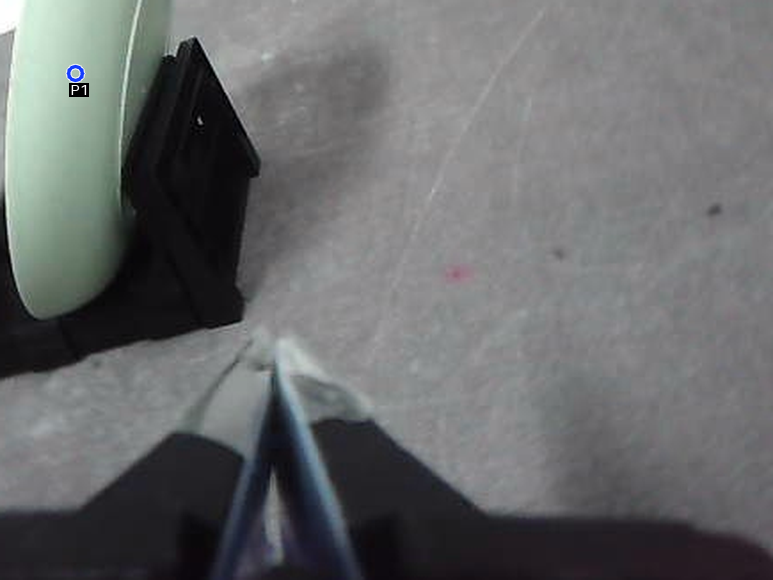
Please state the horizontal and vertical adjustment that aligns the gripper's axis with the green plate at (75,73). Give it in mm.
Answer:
I'd say 62 millimetres to the left and 20 millimetres up.
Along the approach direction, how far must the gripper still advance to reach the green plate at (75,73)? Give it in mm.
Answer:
133 millimetres more.
